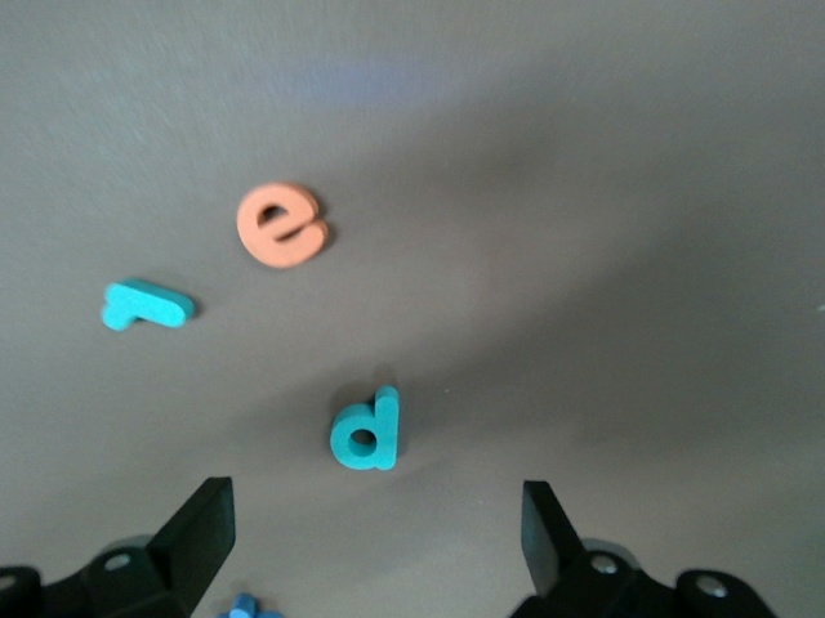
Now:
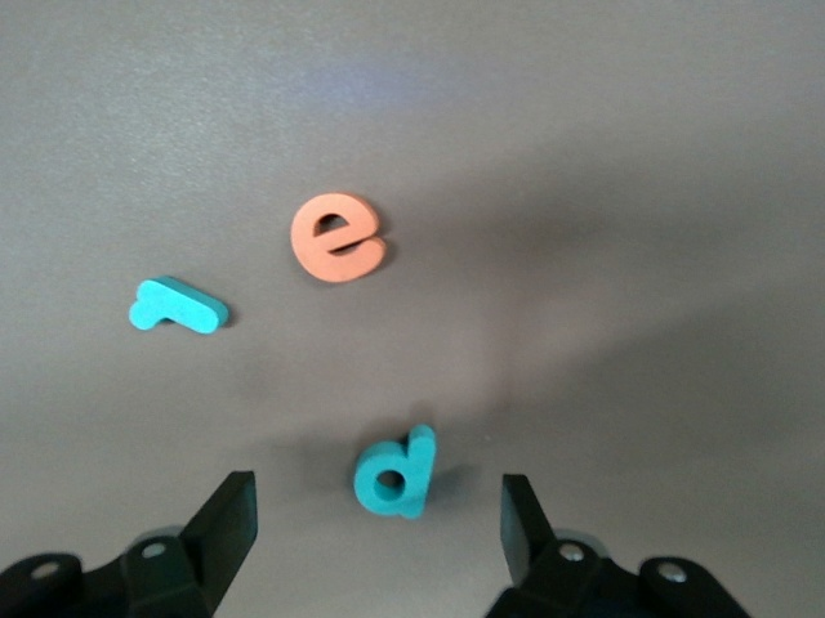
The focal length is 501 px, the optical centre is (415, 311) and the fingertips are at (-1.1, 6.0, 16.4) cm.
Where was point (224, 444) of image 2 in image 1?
[209, 423]
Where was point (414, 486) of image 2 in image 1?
[384, 441]
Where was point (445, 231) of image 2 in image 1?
[380, 206]
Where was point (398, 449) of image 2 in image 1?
[366, 410]
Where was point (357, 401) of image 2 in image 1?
[323, 370]
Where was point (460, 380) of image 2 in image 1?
[417, 340]
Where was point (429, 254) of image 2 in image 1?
[370, 229]
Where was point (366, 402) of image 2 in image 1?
[332, 371]
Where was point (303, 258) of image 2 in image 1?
[252, 248]
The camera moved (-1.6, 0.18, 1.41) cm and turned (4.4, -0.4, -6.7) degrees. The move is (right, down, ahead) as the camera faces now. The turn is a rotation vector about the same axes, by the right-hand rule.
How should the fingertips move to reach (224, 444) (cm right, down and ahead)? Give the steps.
Match in image 1: (209, 423)
Lens distortion: small
Corrected for the turn = (209, 423) rotated by (-4.4, 0.4, 6.7) degrees = (195, 438)
Disparity in x = 195 − 224 = -29 px
Pixels from centre = 195 − 415 = -220 px
Depth = (focal length × move right − pixels from centre × move ahead) / disparity = (501 × (-1.6) − (-220) × 1.41) / (-29) = (-801.6 − (-310.2)) / (-29) = -491.4 / (-29) = 16.9 cm
Right of the camera = (x − centre x) × depth / focal length = (224 − 415) × 16.9 / 501 = -6.4 cm
Down from the camera = (y − centre y) × depth / focal length = (444 − 311) × 16.9 / 501 = 4.5 cm
From the fingertips = (right, down, depth) − fingertips = (-6.4, 4.5, 16.9) − (-1.1, 6.0, 16.4) = (-5.3, -1.5, 0.5) cm
Is that point where the fingertips would close? no
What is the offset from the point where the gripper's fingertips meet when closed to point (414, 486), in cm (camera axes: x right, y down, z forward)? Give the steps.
Match in image 1: (384, 441)
Lens distortion: small
Corrected for the turn = (384, 441) rotated by (-4.4, 0.4, 6.7) degrees = (369, 478)
Disparity in x = 369 − 414 = -45 px
Pixels from centre = 369 − 415 = -46 px
Depth = (focal length × move right − pixels from centre × move ahead) / disparity = (501 × (-1.6) − (-46) × 1.41) / (-45) = (-801.6 − (-64.86)) / (-45) = -736.74 / (-45) = 16.4 cm
Right of the camera = (x − centre x) × depth / focal length = (414 − 415) × 16.4 / 501 = 0.0 cm
Down from the camera = (y − centre y) × depth / focal length = (486 − 311) × 16.4 / 501 = 5.7 cm
From the fingertips = (right, down, depth) − fingertips = (0.0, 5.7, 16.4) − (-1.1, 6.0, 16.4) = (1.1, -0.3, 0.0) cm
Is that point where the fingertips would close? yes
